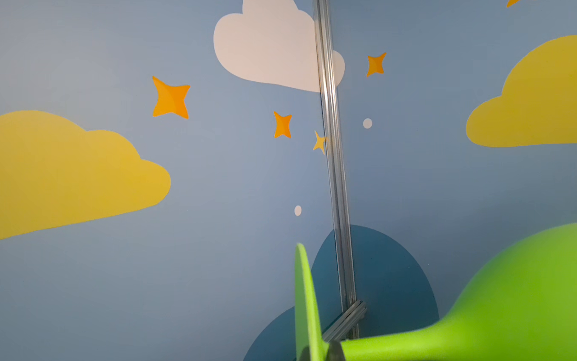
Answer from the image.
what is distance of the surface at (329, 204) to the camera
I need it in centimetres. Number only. 79.7
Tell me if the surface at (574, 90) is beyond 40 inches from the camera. no
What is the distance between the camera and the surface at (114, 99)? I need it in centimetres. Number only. 42.1
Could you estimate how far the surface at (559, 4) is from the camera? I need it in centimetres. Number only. 46.1
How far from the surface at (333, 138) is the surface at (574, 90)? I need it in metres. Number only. 0.493
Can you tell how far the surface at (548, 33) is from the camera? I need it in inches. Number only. 18.6
